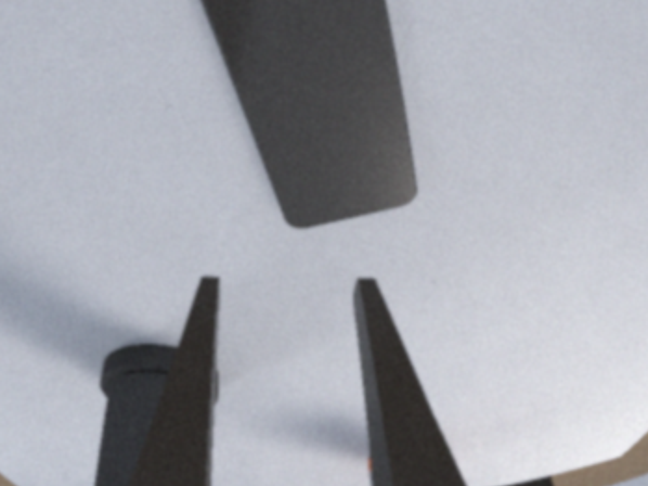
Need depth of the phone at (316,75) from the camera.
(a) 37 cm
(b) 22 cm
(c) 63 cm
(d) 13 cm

(b) 22 cm

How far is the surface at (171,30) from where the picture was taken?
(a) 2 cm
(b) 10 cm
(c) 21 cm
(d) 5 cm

(c) 21 cm

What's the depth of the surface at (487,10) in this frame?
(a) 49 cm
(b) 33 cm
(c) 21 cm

(c) 21 cm

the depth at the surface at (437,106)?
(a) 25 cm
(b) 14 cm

(a) 25 cm

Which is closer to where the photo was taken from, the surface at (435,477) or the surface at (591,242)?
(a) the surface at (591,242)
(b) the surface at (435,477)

(b) the surface at (435,477)

